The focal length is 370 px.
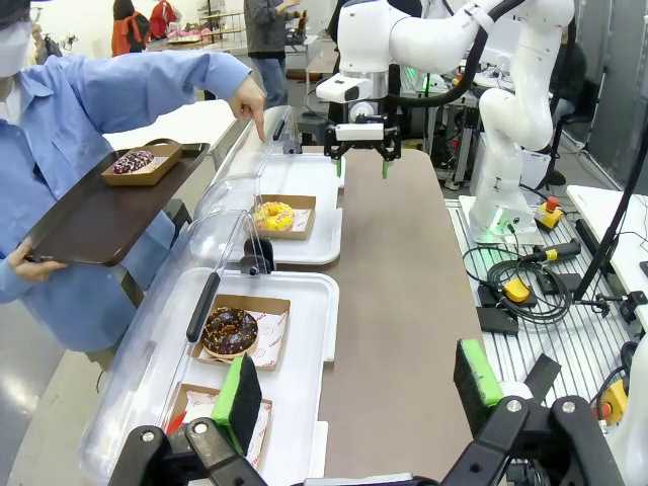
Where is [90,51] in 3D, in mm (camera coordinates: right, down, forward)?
(-2857, -2418, 3379)

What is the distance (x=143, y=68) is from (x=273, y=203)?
41.9 centimetres

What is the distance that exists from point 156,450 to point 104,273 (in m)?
0.610

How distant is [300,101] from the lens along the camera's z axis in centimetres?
394.7

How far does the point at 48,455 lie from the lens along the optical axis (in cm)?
107.6

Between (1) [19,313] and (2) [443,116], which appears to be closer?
(1) [19,313]

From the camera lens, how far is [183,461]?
0.084 m

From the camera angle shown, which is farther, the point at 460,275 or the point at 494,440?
the point at 460,275

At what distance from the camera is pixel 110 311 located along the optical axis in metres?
0.601

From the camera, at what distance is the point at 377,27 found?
1.683ft

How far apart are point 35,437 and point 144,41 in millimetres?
3673

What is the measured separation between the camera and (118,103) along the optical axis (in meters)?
0.544

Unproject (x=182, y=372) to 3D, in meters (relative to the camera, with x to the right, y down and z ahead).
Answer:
(-0.219, 0.192, 0.520)

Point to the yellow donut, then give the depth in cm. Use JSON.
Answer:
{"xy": [274, 215], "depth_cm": 80.1}

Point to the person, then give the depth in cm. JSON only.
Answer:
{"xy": [102, 101], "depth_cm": 53.4}

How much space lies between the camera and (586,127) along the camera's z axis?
2919 millimetres

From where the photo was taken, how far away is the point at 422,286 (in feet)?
2.216

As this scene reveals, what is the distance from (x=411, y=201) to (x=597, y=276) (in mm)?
613

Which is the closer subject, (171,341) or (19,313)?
(171,341)

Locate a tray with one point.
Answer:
(92, 217)
